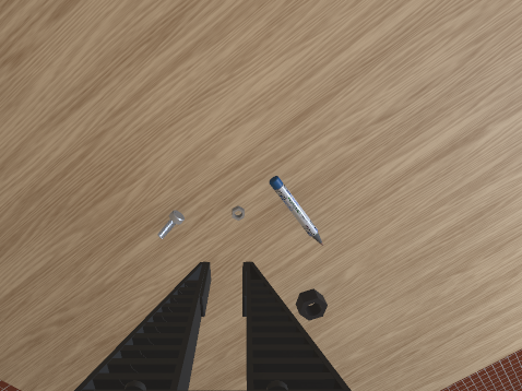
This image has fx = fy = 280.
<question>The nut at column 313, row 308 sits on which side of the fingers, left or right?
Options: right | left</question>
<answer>right</answer>
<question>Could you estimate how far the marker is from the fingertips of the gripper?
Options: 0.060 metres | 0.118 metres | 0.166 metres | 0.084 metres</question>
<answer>0.166 metres</answer>
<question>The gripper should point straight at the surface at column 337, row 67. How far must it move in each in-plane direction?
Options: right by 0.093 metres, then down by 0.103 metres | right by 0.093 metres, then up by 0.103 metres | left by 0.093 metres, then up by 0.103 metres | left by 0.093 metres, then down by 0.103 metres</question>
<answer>right by 0.093 metres, then up by 0.103 metres</answer>
